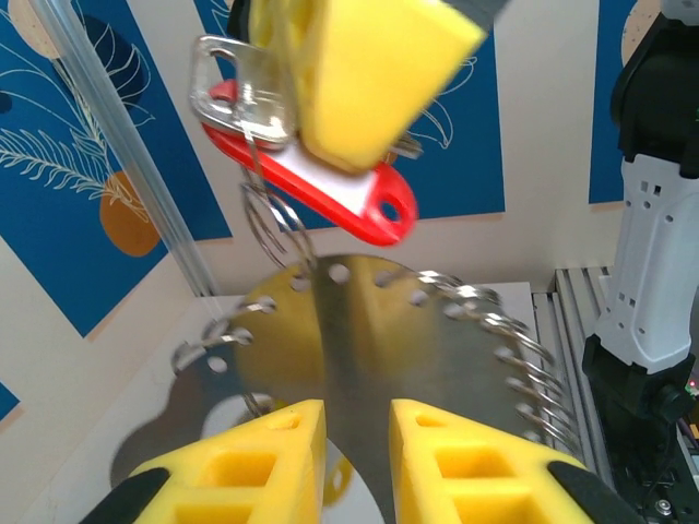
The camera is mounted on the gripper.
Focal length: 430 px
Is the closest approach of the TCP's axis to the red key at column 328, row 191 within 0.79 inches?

No.

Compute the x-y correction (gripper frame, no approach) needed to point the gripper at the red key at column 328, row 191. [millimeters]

Left 6 millimeters, up 48 millimeters.

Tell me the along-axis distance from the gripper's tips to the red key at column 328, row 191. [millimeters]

13 millimeters.

